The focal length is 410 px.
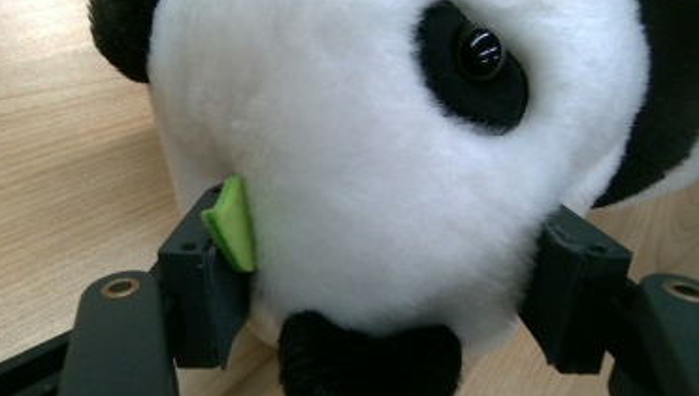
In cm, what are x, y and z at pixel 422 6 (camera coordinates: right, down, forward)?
(1.4, -3.7, 8.1)

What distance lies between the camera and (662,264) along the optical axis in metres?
0.212

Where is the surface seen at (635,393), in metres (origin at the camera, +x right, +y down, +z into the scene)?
(0.044, 0.030, 0.065)

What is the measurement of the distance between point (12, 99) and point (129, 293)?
0.378 feet

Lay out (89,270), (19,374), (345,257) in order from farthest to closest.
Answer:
1. (89,270)
2. (345,257)
3. (19,374)

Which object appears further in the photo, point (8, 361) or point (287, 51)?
point (287, 51)

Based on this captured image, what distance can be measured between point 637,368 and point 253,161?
0.242ft

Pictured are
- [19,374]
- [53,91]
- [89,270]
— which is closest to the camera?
[19,374]

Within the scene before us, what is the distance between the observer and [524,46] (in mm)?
84

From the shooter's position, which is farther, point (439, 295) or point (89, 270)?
point (89, 270)

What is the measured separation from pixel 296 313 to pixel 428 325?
0.98 inches

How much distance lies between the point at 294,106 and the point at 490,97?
0.132 ft

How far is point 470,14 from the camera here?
84mm

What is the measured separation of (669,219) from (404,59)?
0.233 metres

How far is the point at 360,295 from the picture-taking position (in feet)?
0.262

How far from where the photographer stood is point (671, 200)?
0.248 metres

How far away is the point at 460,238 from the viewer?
3.24 inches

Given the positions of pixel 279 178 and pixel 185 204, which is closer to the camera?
pixel 279 178

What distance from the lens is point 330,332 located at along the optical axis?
0.241ft

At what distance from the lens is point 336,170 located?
80 mm

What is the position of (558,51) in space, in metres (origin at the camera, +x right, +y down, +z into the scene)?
(0.042, -0.029, 0.084)

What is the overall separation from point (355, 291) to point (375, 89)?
0.130 feet

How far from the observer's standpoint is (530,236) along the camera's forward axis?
0.078 meters
